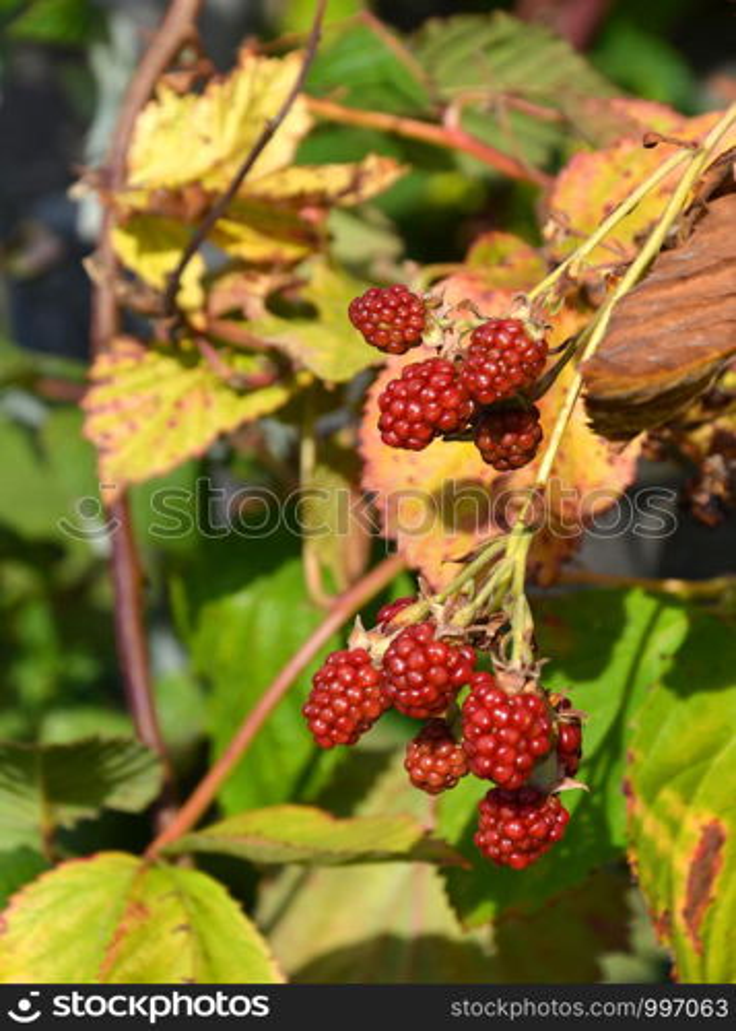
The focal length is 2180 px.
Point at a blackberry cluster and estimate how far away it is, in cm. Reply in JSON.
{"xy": [454, 382], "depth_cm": 30.6}
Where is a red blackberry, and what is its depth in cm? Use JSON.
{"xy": [504, 733], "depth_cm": 29.8}
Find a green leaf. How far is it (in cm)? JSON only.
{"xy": [609, 693], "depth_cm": 38.4}
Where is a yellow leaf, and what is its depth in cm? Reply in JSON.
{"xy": [170, 405], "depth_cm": 40.5}
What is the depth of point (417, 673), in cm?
29.9
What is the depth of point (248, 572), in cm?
44.9
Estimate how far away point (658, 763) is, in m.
0.368
